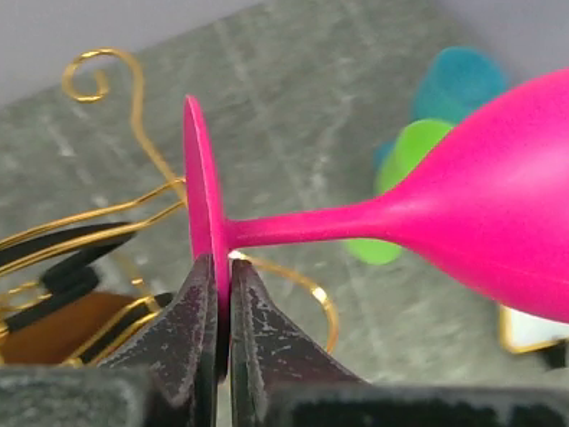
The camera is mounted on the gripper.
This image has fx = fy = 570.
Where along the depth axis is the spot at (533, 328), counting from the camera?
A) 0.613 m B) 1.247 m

A

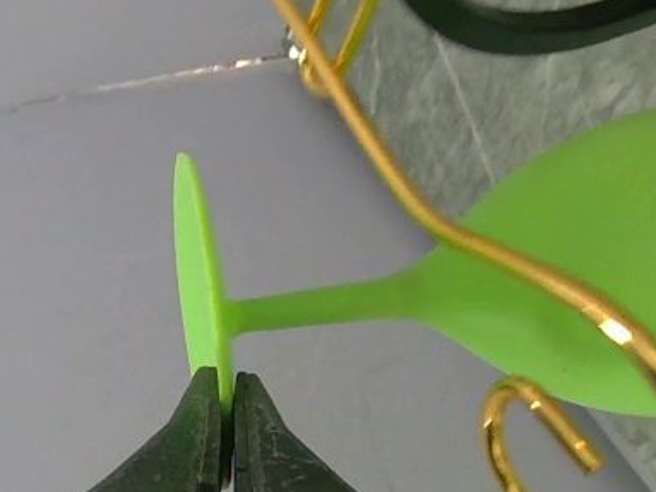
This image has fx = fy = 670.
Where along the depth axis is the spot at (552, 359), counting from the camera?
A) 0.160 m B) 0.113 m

A

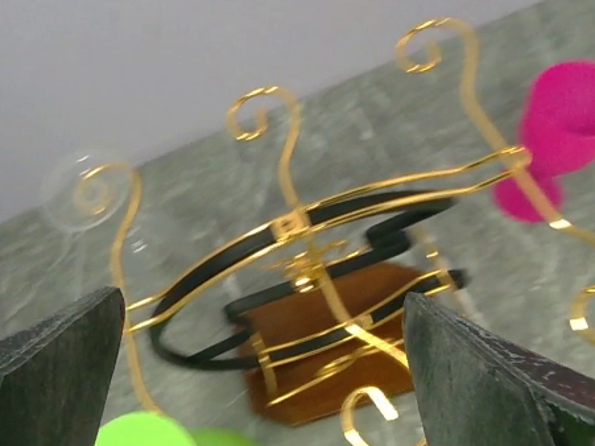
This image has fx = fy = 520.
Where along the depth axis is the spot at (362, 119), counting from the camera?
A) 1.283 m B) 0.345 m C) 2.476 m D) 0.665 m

D

